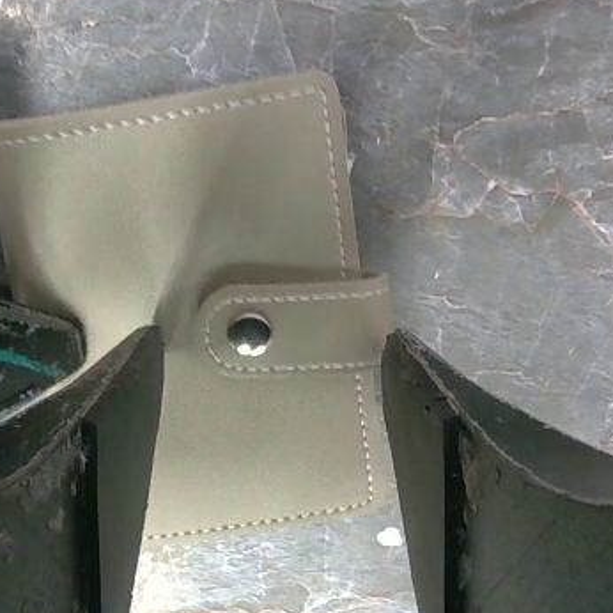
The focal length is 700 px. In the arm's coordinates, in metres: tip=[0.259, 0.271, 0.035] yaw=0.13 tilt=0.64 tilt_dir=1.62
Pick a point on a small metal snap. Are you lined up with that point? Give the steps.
Small metal snap: pixel (250, 333)
Where the gripper would land if it went straight down: (269, 338)
Gap right in the picture ≈ -0.004 m
Gap up in the picture ≈ 0.001 m
Picture right, in the arm's axes = (cos(yaw), sin(yaw)) = (cos(0.13), sin(0.13)) = (0.992, 0.130)
Picture up, in the arm's axes = (-sin(yaw), cos(yaw)) = (-0.130, 0.992)
Move = gap right · picture right + gap up · picture up = -0.004 · (0.992, 0.130) + 0.001 · (-0.130, 0.992) = (-0.004, 0.000) m
Target = tip + move = (0.259, 0.271) + (-0.004, 0.000) = (0.255, 0.271) m
Distance to move = √((-0.004)² + 0.000²) = 0.004 m
Lined up (within 0.02 m)? 0.004 < 0.02, so yes
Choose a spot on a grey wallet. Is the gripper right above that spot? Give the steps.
Grey wallet: pixel (186, 213)
Where the gripper would land if it went straight down: (269, 338)
Gap right in the picture ≈ -0.018 m
Gap up in the picture ≈ 0.028 m
Picture right, in the arm's axes = (cos(yaw), sin(yaw)) = (cos(0.13), sin(0.13)) = (0.992, 0.130)
Picture up, in the arm's axes = (-sin(yaw), cos(yaw)) = (-0.130, 0.992)
Move = gap right · picture right + gap up · picture up = -0.018 · (0.992, 0.130) + 0.028 · (-0.130, 0.992) = (-0.021, 0.025) m
Target = tip + move = (0.259, 0.271) + (-0.021, 0.025) = (0.238, 0.296) m
Distance to move = √((-0.021)² + 0.025²) = 0.033 m
Lined up (within 0.02 m)? 0.033 ≥ 0.02, so no
